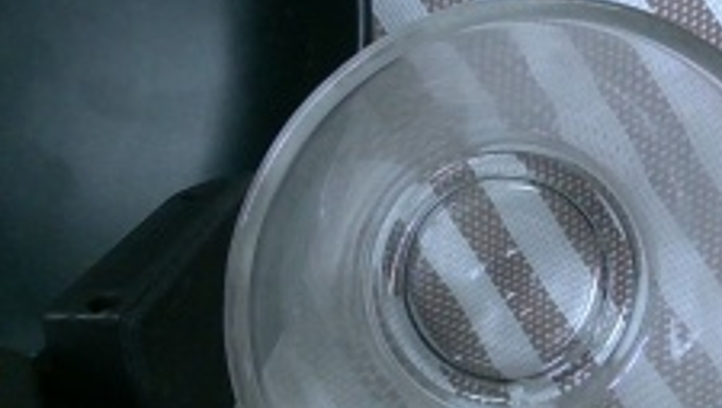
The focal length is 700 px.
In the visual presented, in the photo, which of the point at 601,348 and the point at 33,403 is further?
the point at 601,348

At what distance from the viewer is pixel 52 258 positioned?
181 millimetres

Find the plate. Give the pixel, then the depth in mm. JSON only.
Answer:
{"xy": [24, 49], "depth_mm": 186}

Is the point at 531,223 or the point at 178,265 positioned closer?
the point at 178,265

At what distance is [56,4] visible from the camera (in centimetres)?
18.4

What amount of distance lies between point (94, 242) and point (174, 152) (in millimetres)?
29

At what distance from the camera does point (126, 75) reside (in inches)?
7.06

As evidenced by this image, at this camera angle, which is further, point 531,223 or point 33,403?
point 531,223

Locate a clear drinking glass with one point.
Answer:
(521, 290)

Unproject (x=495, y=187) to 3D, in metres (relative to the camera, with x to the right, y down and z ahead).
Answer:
(0.031, -0.004, 0.158)

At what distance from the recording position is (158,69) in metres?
0.177

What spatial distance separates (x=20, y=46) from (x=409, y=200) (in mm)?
107

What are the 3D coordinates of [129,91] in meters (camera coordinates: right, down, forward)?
(-0.055, -0.027, 0.179)

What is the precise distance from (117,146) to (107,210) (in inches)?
0.62

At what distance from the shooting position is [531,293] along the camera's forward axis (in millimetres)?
157

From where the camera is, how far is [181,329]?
0.080 metres

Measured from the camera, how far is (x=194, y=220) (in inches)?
3.54

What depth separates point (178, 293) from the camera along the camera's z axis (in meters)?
0.080

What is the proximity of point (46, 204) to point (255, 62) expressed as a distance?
0.063 metres
